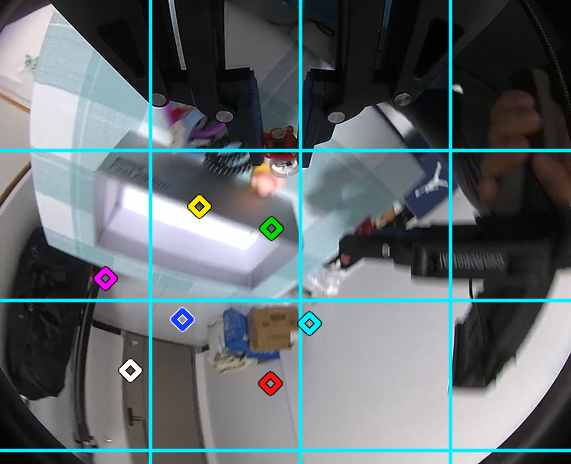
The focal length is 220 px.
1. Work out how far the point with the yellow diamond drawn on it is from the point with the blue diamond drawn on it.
171.4 centimeters
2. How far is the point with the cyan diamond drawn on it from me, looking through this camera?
115.1 centimeters
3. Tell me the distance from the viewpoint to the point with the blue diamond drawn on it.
147.5 centimeters
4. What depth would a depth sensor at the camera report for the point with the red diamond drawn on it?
116.2 centimeters
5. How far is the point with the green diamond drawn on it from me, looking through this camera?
18.1 centimeters
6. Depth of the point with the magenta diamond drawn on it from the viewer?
98.0 centimeters
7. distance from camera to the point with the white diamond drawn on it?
141.6 centimeters
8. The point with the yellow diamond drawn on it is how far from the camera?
14.6 centimeters
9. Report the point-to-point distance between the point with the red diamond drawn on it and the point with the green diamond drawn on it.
148.2 centimeters
